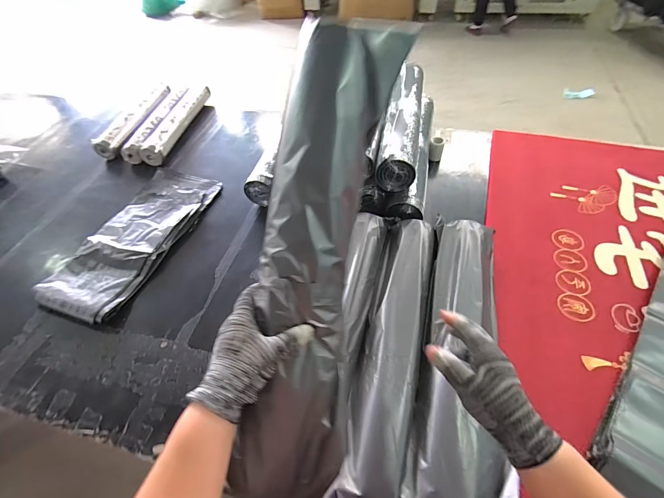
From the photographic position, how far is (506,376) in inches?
14.41

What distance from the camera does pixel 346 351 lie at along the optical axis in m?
0.628

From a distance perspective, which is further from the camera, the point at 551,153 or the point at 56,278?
the point at 551,153

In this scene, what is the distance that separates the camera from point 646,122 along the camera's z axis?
2078mm

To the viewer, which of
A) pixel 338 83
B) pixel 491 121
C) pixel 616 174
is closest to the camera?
pixel 338 83

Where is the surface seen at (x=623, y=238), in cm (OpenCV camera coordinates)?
(70.7, -2.4, 85.8)

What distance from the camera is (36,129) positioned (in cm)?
150.9

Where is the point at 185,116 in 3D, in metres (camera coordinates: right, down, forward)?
(-0.514, -0.462, 1.184)

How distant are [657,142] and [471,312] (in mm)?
2157

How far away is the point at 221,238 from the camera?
93.9 centimetres

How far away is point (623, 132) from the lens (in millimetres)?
2126

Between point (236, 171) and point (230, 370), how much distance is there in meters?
0.824

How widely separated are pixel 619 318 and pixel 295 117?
780mm

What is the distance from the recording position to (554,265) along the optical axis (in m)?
0.830

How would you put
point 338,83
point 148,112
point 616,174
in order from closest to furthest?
point 338,83 < point 616,174 < point 148,112

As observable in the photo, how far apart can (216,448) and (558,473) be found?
328 mm

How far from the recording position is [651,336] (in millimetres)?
677

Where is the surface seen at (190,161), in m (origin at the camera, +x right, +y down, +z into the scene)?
(-0.460, -0.282, 1.093)

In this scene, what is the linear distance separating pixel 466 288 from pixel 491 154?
591 millimetres

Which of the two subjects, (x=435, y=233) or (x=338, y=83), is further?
(x=435, y=233)

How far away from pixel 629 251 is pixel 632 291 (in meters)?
0.116

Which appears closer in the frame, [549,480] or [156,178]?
[549,480]

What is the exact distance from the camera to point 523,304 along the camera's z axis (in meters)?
0.775
